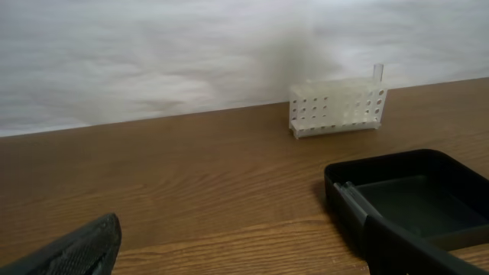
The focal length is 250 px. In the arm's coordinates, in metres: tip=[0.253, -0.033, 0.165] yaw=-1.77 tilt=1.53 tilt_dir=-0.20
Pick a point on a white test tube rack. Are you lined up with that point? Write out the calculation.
White test tube rack: pixel (337, 109)
Where the gripper would land if it went straight down: below the picture
Error right in the picture ~ 0.171 m
Error up in the picture ~ 0.384 m
Picture right, in the arm's axes = (cos(yaw), sin(yaw)) = (cos(-1.77), sin(-1.77)) = (-0.198, -0.980)
Picture up, in the arm's axes = (-sin(yaw), cos(yaw)) = (0.980, -0.198)
Move = error right * picture right + error up * picture up = 0.171 * (-0.198, -0.980) + 0.384 * (0.980, -0.198) = (0.342, -0.244) m
New position = tip + move = (0.253, -0.033) + (0.342, -0.244) = (0.595, -0.277) m
Length of the move = sqrt(0.342**2 + (-0.244)**2) = 0.420 m
Lined up (within 0.02 m)? 0.420 >= 0.02, so no
